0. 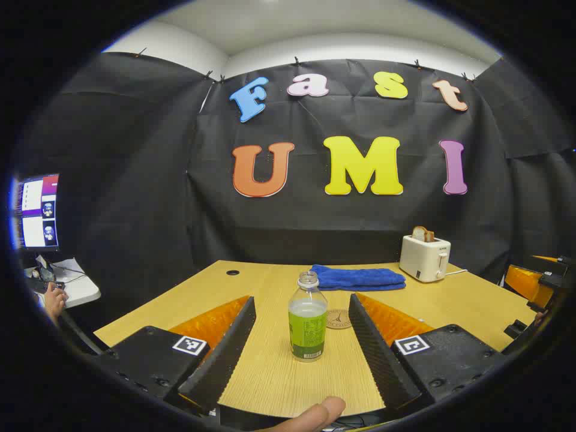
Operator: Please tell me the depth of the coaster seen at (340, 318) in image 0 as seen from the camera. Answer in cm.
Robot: around 36.0cm
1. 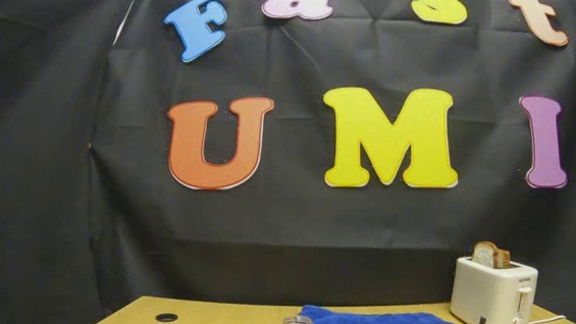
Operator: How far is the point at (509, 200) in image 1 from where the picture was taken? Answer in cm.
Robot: around 69.8cm
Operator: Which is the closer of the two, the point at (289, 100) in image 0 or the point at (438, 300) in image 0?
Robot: the point at (438, 300) in image 0
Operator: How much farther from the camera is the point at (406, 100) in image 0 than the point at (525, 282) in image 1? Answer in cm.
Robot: 21.9cm
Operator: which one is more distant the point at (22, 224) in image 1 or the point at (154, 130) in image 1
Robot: the point at (154, 130) in image 1
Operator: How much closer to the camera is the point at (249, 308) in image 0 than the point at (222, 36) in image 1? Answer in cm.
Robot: 85.5cm
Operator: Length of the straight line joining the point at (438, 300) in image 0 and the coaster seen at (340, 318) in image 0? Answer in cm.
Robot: around 29.4cm
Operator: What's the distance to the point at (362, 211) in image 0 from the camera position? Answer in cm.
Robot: around 73.0cm
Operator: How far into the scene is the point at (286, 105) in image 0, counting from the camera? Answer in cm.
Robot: around 82.9cm
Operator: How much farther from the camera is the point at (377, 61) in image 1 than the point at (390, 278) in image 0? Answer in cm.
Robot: 34.3cm
